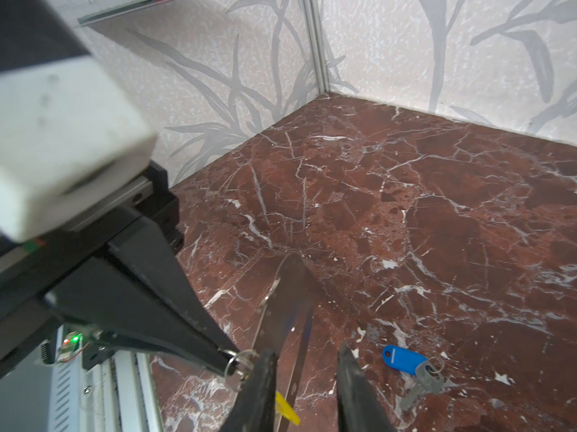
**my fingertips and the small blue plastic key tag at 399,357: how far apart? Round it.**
23 cm

